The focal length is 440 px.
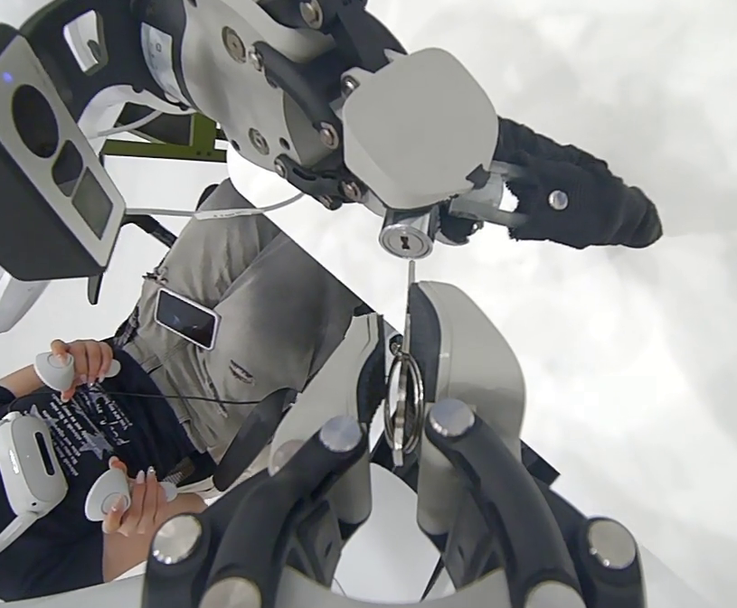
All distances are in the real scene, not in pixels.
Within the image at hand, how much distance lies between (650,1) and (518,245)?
21.5 centimetres

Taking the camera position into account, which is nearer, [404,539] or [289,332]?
[404,539]

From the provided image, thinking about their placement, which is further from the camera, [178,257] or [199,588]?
[178,257]

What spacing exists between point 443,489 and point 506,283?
35.3cm

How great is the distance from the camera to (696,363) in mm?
320

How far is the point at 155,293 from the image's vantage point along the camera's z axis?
2.892 feet

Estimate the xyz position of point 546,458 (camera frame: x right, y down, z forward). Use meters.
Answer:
(0.177, 0.157, 0.416)

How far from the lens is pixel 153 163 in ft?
6.45

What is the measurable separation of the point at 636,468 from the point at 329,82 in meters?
0.40

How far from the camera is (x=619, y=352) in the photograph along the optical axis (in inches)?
14.08

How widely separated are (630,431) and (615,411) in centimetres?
2.2

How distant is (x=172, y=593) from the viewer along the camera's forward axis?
2.58 inches

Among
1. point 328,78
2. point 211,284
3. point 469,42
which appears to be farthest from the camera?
point 211,284

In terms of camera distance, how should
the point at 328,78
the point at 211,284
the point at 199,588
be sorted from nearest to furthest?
1. the point at 199,588
2. the point at 328,78
3. the point at 211,284

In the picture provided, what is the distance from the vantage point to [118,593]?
0.988 ft

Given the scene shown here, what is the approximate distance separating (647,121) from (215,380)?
0.77m

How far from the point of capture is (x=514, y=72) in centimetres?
37.4

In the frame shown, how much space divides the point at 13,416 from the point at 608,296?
2.892 ft

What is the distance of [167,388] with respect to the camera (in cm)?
84.1

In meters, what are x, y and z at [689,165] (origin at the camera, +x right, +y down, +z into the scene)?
(0.243, -0.106, 0.302)

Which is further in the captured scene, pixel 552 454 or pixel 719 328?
pixel 552 454

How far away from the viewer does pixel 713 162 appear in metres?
0.29

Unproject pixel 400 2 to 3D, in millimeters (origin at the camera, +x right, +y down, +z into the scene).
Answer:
(29, -303, 431)
